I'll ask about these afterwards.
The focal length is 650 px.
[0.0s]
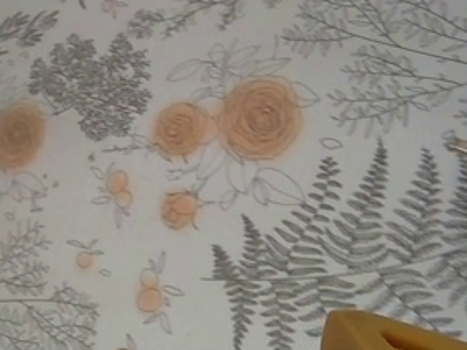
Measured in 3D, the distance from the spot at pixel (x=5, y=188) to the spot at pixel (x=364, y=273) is 0.200 m.
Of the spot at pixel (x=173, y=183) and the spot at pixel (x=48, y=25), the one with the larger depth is the spot at pixel (x=48, y=25).
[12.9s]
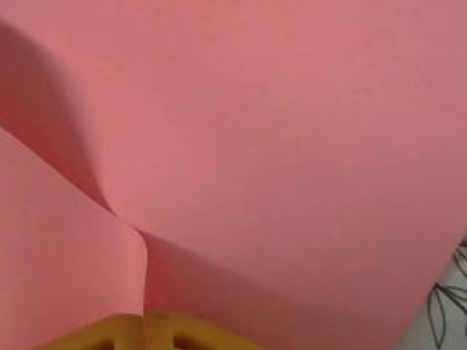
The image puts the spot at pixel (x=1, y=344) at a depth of 0.103 m.
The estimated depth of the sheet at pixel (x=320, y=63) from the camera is 0.098 m.
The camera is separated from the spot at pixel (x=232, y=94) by 0.101 m.
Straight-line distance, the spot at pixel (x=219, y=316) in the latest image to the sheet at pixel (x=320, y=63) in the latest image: 0.040 m.
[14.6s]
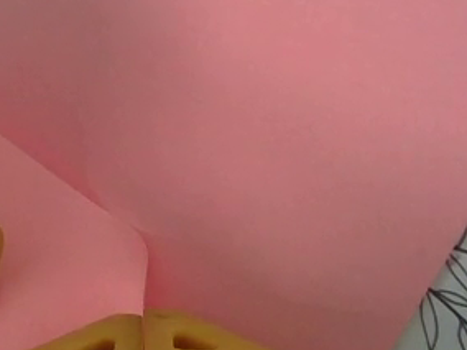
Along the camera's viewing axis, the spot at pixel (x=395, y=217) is 0.094 m out.
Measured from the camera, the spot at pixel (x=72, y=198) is 0.104 m away.
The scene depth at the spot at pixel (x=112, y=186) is 0.103 m.
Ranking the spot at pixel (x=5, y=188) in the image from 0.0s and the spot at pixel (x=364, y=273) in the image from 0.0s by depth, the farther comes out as the spot at pixel (x=5, y=188) in the image from 0.0s.
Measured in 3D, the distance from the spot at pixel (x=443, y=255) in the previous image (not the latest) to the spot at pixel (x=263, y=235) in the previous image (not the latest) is 0.024 m.
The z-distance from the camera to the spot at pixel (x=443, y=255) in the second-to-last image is 0.092 m.
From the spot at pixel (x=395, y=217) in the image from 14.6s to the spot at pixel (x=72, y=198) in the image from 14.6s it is 0.049 m.
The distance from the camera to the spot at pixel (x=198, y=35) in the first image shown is 0.325 m.
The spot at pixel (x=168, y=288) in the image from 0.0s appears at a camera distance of 0.306 m.
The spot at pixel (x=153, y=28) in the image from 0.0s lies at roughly 0.337 m from the camera.
